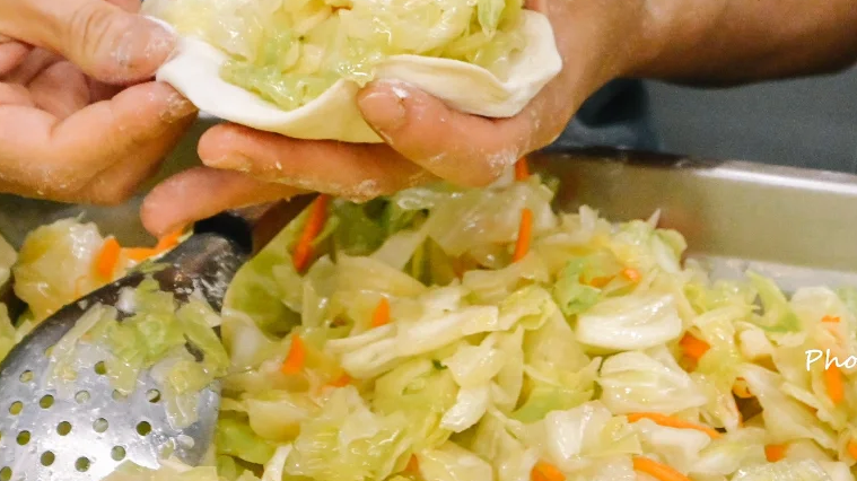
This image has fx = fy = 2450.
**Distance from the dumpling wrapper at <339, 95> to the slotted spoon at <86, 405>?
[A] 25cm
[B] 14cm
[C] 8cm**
B

